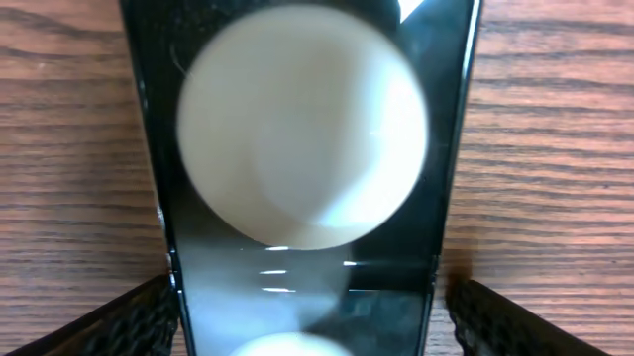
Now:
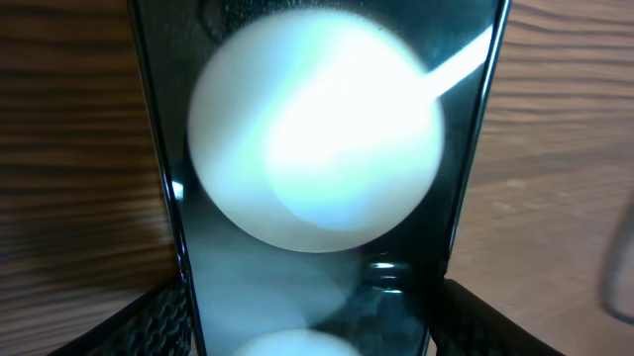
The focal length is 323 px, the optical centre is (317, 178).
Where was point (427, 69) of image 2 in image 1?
moved
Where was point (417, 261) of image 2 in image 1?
moved
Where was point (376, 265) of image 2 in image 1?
moved
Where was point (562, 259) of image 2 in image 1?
out of view
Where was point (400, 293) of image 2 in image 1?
moved
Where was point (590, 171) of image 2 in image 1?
out of view
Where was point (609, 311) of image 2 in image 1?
out of view
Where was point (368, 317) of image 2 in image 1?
moved
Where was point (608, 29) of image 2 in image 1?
out of view
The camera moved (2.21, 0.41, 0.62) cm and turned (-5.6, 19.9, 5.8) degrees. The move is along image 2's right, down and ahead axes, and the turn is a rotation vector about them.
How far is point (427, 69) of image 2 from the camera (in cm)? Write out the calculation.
In image 1: it moved, so can't triangulate
Depth by eye ≈ 6.8 cm
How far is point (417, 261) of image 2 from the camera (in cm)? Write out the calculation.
In image 1: it moved, so can't triangulate
Depth by eye ≈ 8.5 cm
